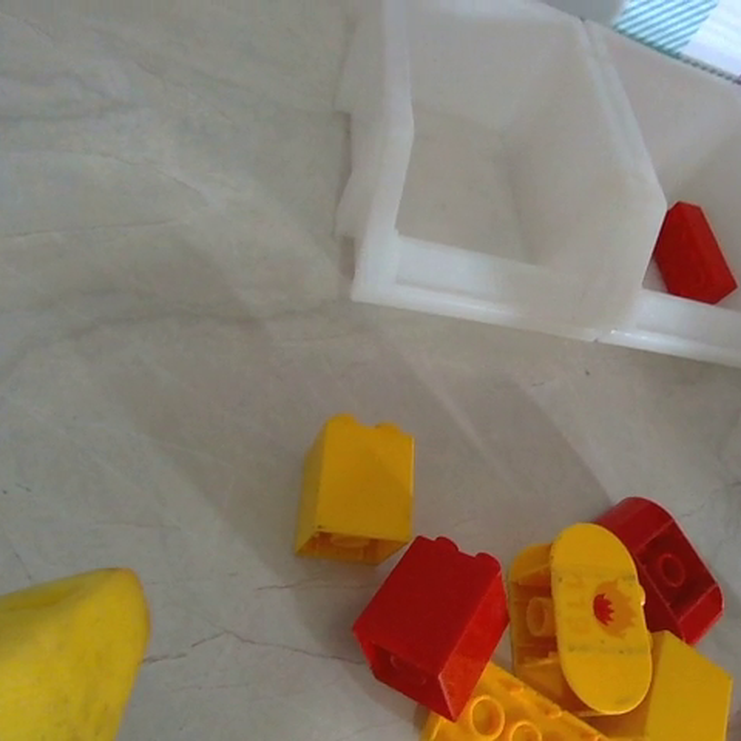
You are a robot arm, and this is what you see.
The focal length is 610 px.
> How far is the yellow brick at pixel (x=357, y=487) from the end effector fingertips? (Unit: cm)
10.7 centimeters.
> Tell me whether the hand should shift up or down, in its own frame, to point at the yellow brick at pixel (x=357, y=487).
Down.
